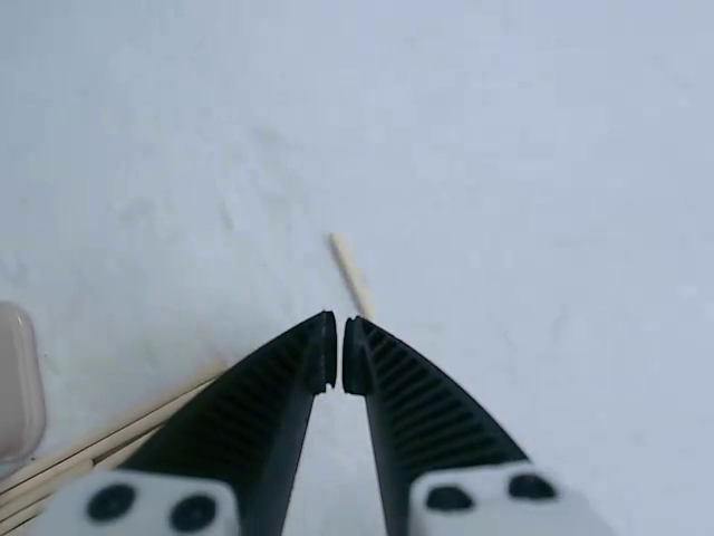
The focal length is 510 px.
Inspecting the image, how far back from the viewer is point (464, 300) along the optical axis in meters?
0.202

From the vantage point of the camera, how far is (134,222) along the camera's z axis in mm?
229

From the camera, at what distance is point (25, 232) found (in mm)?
237

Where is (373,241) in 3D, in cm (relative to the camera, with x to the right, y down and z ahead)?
(0.9, -0.8, 21.0)

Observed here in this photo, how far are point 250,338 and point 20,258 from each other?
118mm

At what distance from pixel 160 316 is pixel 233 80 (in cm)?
11.0

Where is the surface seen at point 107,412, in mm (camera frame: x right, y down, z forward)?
(-105, 66, 220)

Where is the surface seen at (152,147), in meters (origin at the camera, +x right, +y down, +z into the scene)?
(-0.090, -0.051, 0.231)

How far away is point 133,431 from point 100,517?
0.513 feet

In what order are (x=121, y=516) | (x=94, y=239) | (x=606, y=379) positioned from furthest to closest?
(x=94, y=239) > (x=606, y=379) > (x=121, y=516)

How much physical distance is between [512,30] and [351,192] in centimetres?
9.4

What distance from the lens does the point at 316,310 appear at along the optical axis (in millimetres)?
211

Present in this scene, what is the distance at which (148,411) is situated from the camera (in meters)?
0.215

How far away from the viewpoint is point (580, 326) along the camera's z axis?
193mm

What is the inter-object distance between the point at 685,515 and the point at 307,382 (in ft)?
0.518

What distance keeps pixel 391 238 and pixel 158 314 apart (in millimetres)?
106

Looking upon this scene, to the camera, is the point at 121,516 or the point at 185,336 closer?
the point at 121,516

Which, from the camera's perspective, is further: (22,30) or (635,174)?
(22,30)

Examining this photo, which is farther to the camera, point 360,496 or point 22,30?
point 22,30

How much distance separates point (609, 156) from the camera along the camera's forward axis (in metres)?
0.198

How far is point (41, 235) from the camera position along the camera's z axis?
0.235m

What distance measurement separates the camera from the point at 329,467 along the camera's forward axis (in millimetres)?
203

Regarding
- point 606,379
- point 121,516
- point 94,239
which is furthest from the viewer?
point 94,239
